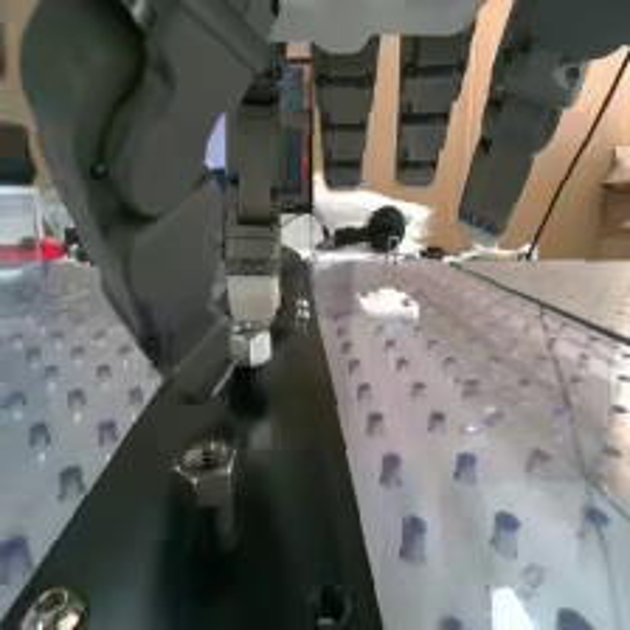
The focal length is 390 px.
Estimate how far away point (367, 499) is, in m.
0.11
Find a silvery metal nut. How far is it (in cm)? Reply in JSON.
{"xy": [54, 608], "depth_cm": 6.9}
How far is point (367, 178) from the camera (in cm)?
251.7
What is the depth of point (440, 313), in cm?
27.6
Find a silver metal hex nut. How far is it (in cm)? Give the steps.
Pixel: (209, 468)
Opposite edges: (178, 472), (234, 472)
Apparent size = 234 - 178 = 56 px
Real size: about 1.2 cm
Depth = focal length * real size / apparent size = 390 * 1.2 / 56 = 8.4 cm
